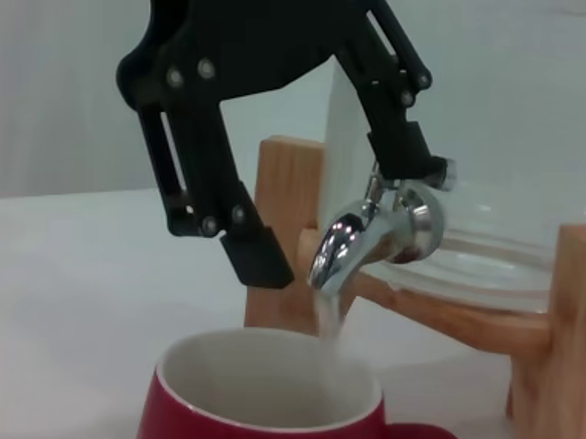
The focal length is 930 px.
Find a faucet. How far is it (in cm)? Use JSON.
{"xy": [370, 232], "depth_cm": 34.5}
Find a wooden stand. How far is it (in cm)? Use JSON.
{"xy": [568, 349], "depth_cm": 34.7}
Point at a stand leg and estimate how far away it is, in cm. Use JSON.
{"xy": [568, 387], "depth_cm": 34.7}
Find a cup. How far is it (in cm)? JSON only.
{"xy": [250, 409], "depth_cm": 36.3}
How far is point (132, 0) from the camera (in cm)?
95.1
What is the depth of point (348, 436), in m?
0.299
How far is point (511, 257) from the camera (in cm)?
37.1
